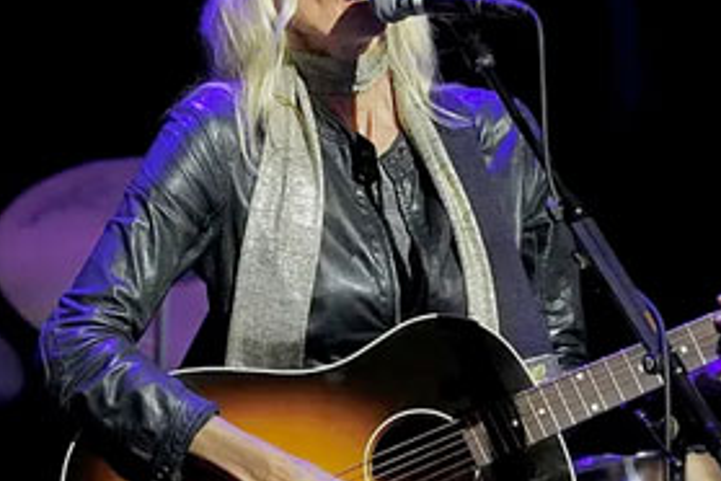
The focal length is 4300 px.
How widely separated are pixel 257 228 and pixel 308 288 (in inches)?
6.0

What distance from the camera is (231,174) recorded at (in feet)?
26.6

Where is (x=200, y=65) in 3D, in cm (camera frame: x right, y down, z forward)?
(-54, -58, 1442)

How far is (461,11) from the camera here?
7.21 meters

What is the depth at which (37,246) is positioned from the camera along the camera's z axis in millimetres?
12094

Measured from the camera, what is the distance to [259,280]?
7910mm

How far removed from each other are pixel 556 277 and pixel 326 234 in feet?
2.19

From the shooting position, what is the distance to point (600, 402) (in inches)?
307

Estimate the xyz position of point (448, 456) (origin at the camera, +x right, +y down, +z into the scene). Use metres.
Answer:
(0.16, 0.39, 7.74)

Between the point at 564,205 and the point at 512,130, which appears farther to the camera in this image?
the point at 512,130

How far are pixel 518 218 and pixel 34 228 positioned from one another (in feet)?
13.1

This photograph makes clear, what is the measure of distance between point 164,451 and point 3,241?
4724 millimetres

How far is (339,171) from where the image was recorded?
820cm

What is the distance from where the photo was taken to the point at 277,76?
8.22m

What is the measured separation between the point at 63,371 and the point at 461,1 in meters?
1.05

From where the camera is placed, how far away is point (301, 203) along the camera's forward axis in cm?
802

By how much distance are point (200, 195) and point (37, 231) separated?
13.3 feet

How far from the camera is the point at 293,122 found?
322 inches

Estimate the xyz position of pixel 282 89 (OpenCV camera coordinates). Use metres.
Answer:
(-0.15, -0.29, 8.24)
